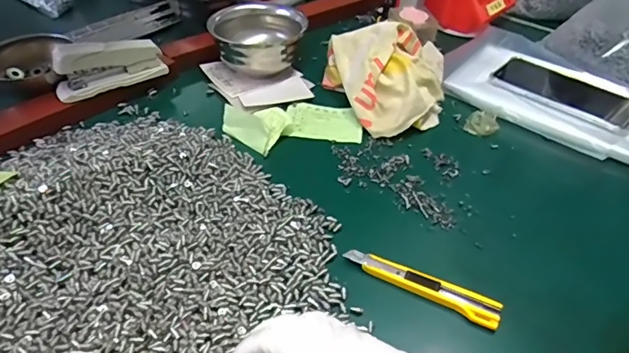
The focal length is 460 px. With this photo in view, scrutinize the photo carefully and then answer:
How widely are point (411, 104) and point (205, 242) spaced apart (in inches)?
10.74

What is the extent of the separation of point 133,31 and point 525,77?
1.894ft

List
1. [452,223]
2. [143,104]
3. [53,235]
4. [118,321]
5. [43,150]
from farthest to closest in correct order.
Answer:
[143,104], [43,150], [452,223], [53,235], [118,321]

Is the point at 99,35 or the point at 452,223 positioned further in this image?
the point at 99,35

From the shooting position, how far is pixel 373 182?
47.8 cm

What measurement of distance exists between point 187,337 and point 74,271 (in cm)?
11.8

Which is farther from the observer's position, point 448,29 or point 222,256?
point 448,29

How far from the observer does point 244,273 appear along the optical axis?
38.5cm

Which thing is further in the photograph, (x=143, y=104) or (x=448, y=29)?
(x=448, y=29)

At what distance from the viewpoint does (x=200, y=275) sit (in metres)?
0.38

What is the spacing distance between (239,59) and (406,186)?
0.27 metres

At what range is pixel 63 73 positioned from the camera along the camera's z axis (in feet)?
1.67

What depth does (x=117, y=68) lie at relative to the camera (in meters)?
0.55

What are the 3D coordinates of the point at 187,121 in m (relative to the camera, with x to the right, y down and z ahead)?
(-0.152, -0.066, 0.557)

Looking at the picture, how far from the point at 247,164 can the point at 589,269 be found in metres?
0.34

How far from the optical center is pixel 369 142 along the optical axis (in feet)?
1.73

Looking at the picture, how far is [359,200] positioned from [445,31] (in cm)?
41.0

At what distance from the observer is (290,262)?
0.40 m

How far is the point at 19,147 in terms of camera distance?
1.651ft

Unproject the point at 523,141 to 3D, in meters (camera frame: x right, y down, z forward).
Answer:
(0.241, -0.041, 0.535)

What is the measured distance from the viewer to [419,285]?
37.9 centimetres

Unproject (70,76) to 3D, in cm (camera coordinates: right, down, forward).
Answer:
(-27.4, -11.3, 52.2)

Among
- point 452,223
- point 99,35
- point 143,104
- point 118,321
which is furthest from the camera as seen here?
point 99,35
